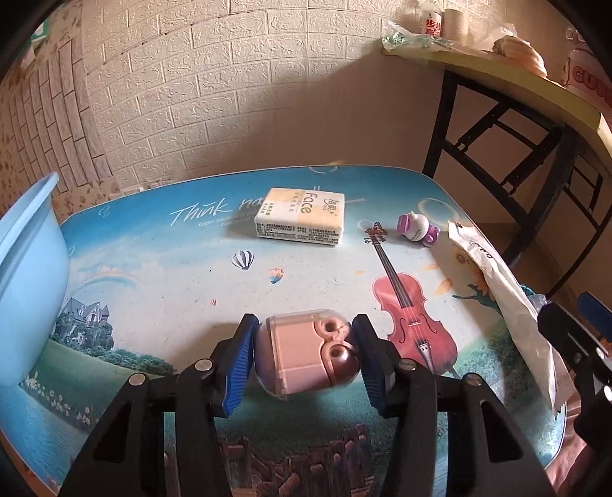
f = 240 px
camera to the point at (234, 157) distance pls

64.6 cm

Ranking the point at (154, 268) and the point at (274, 394) by distance from the camera, which comes out farther?

the point at (154, 268)

Which is closest to the camera between the point at (482, 311) and the point at (173, 103)?

the point at (482, 311)

Out of the point at (150, 164) and the point at (382, 447), which is closer in?

the point at (382, 447)

